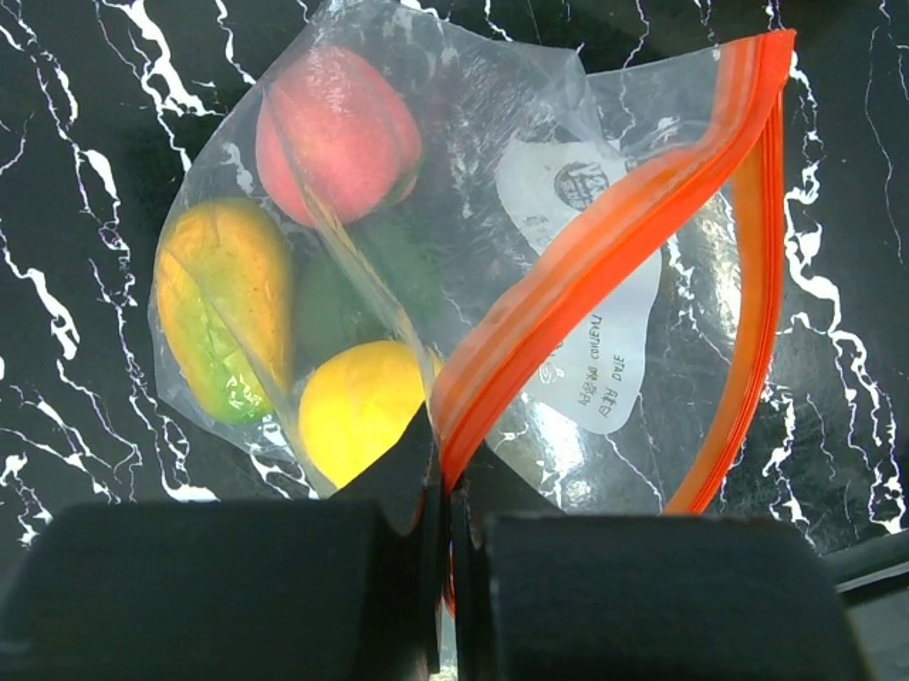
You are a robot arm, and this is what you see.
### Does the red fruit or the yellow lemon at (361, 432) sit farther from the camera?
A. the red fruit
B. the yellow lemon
A

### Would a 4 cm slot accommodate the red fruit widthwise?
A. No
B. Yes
A

